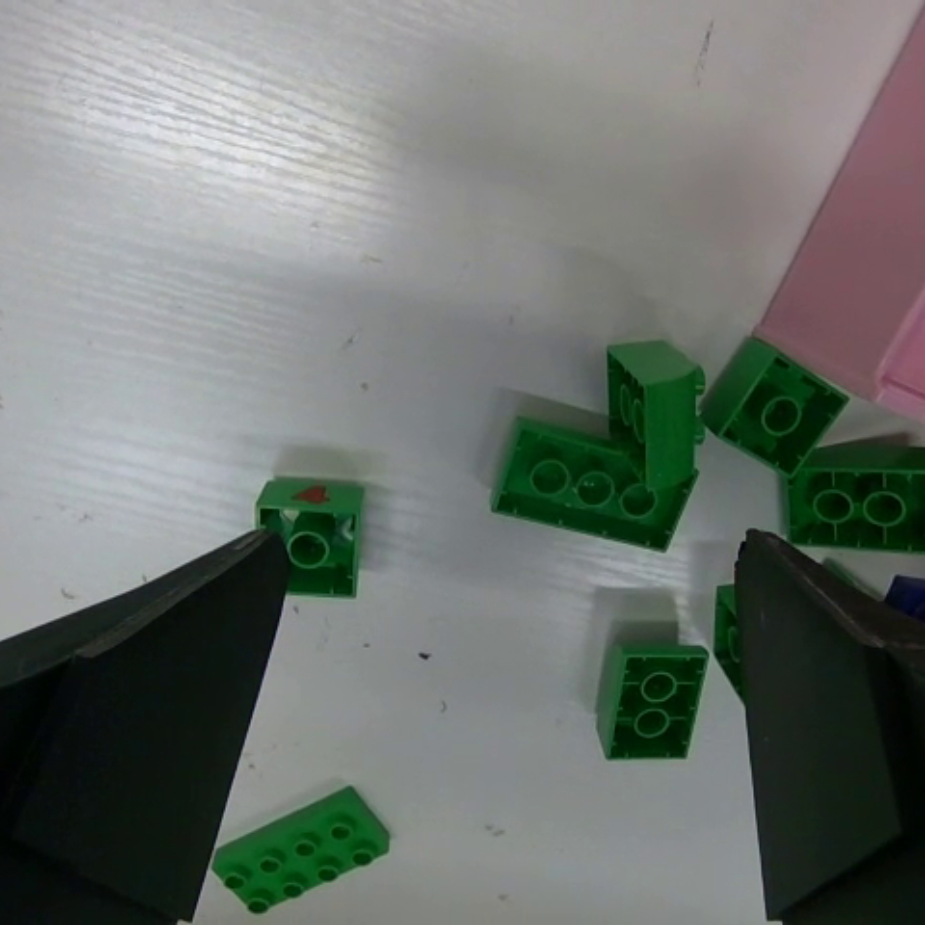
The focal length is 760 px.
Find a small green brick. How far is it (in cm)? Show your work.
Location: (650, 683)
Edge pixels: (598, 701), (698, 701)
Size in pixels = 698 - 598 = 100 px
Actual size ≈ 3.7 cm
Distance from the camera = focal length × actual size / size in pixels = 760 × 3.7 / 100 = 28.1 cm
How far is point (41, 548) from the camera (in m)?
0.248
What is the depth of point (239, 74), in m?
0.204
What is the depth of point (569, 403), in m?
0.250
